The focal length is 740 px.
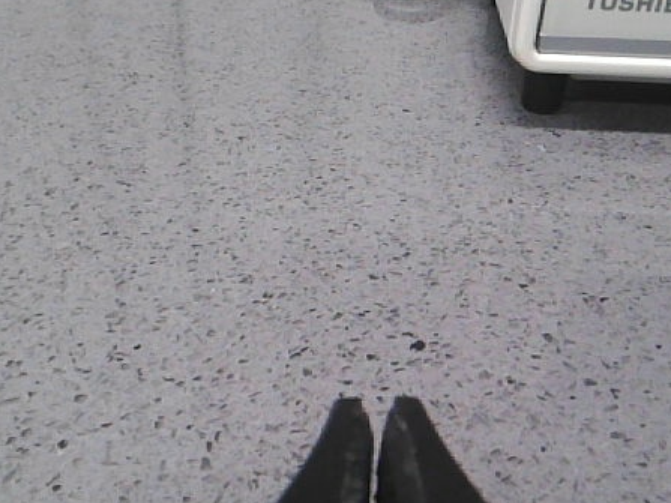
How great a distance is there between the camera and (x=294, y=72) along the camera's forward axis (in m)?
0.361

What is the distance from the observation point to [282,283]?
0.224m

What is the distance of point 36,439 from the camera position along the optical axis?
0.585 feet

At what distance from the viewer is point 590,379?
7.42 inches

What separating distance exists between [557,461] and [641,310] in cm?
6.4

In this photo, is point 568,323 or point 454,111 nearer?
point 568,323

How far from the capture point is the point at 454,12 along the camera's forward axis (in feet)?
1.438

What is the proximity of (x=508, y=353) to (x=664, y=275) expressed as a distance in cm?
6.4

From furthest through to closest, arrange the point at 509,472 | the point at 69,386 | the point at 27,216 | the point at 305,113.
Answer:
the point at 305,113 → the point at 27,216 → the point at 69,386 → the point at 509,472

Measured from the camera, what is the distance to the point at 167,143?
0.980ft

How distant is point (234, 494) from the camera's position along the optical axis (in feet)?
0.539

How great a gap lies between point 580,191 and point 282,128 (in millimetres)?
123

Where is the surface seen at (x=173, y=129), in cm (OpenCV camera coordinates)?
(-6.6, -5.0, 30.9)

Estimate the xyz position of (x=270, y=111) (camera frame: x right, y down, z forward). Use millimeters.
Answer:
(-28, -61, 324)

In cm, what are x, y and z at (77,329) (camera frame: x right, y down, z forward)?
(-7.1, 2.1, 20.9)

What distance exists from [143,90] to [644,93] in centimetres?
22.8

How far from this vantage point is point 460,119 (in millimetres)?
318

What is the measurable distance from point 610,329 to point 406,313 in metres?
0.057

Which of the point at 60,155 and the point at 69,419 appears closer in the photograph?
the point at 69,419

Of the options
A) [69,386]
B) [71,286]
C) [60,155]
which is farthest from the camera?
[60,155]

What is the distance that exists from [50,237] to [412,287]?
11.8cm

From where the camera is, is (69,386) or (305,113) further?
(305,113)

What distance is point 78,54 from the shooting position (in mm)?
378
